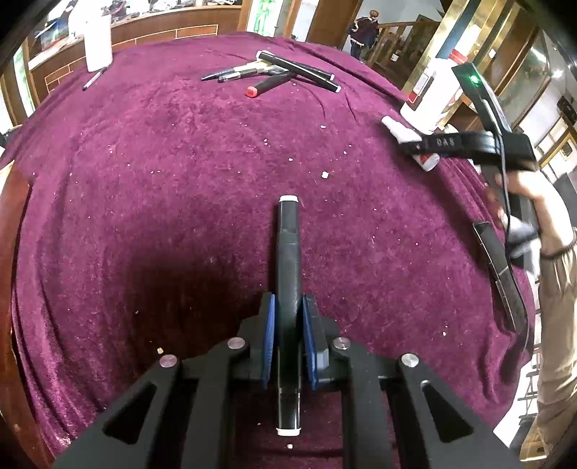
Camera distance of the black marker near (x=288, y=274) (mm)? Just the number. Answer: 121
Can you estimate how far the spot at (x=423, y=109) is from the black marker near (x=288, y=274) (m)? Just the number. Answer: 0.380
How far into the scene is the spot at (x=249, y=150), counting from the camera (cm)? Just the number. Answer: 18.3
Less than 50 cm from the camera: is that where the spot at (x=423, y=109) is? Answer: Yes
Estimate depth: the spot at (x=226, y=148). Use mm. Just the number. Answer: 178
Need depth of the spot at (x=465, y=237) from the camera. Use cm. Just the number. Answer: 20.8
